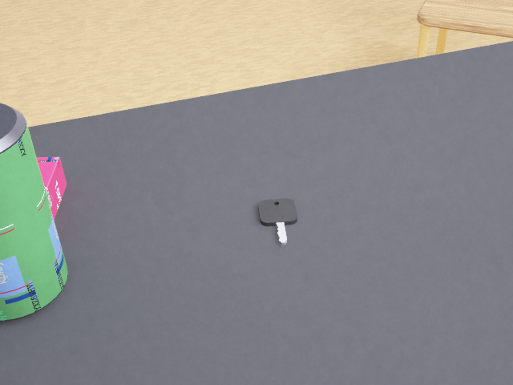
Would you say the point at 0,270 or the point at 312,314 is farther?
the point at 312,314

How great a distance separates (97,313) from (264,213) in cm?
13.9

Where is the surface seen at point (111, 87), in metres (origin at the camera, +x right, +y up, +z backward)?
(-0.566, 0.407, -2.516)

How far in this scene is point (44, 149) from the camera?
0.556m

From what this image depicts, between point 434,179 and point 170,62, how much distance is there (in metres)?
2.289

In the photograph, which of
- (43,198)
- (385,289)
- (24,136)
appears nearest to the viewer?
(24,136)

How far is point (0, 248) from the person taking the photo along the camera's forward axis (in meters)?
0.363

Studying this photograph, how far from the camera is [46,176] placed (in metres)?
0.475

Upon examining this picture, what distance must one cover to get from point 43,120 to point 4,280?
2071 millimetres

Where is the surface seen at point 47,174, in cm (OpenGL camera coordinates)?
(-15.4, 1.3, -47.7)

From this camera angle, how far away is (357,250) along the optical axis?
1.452 ft

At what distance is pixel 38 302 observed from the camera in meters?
0.397

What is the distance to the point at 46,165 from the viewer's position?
487 mm

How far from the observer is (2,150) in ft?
1.107

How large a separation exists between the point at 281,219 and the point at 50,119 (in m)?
2.033

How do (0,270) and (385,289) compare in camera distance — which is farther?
(385,289)

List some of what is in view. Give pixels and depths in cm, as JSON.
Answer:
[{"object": "key", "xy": [278, 215], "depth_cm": 47.0}]

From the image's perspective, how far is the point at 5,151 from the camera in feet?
1.112
